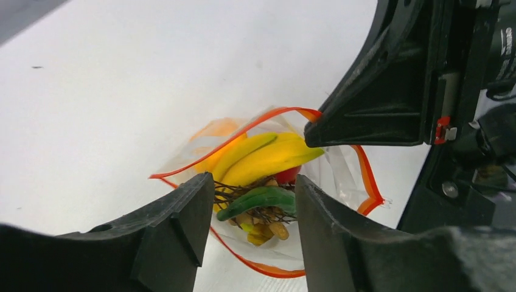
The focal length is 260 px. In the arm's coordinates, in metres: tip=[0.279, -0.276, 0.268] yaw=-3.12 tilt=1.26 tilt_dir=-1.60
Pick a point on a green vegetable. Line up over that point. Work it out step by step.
Green vegetable: pixel (264, 196)
Spot straight below the gripper: (239, 210)
Error right in the picture ≈ 0.025 m
Error up in the picture ≈ 0.013 m
Picture right, in the arm's axes = (cos(yaw), sin(yaw)) = (cos(-3.12), sin(-3.12)) = (-1.000, -0.022)
Picture up, in the arm's axes = (-sin(yaw), cos(yaw)) = (0.022, -1.000)
Move = error right · picture right + error up · picture up = 0.025 · (-1.000, -0.022) + 0.013 · (0.022, -1.000) = (-0.025, -0.014) m
New position = tip + move = (0.279, -0.276) + (-0.025, -0.014) = (0.254, -0.290) m
Length of the move = √((-0.025)² + (-0.014)²) = 0.029 m
Lined up already (within 0.02 m)? 0.029 ≥ 0.02, so no
